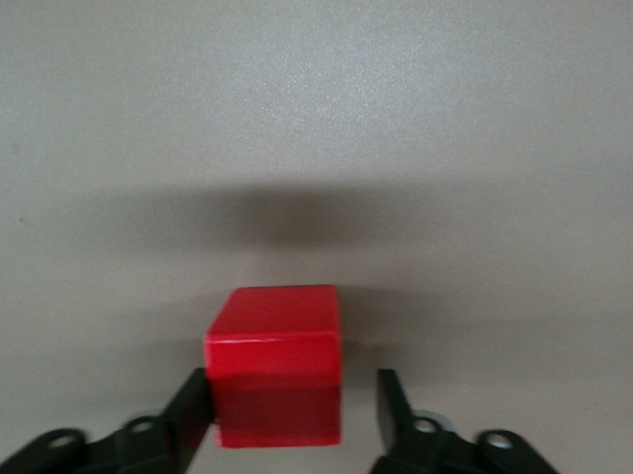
Can you measure the spot at pixel <463, 454> to the spot at pixel <311, 190> (centimetres)? Reply in plain English. Answer: ~11.4 cm
Can you measure the spot at pixel <227, 96> to the spot at pixel <22, 370> (centimetres)? Reply in plain English. Answer: ~17.1 cm
Can you measure the spot at pixel <518, 312> to the spot at pixel <540, 226> (centimetres)? Reply in plain English. Answer: ~4.3 cm
